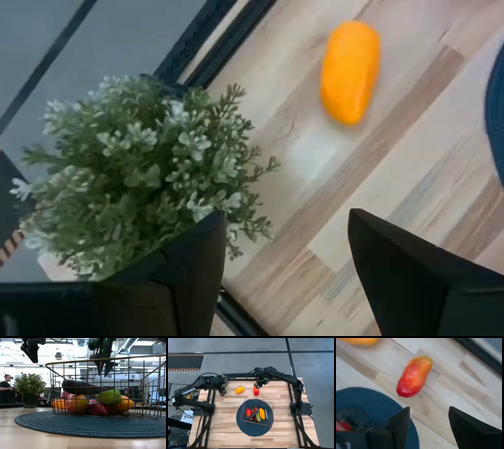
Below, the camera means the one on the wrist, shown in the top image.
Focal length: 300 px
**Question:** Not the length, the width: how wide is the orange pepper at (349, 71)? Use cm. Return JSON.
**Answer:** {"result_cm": 5.8}

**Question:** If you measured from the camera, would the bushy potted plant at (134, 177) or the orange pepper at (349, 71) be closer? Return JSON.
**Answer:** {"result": "bushy potted plant"}

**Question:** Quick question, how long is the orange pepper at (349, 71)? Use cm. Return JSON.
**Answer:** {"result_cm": 10.7}

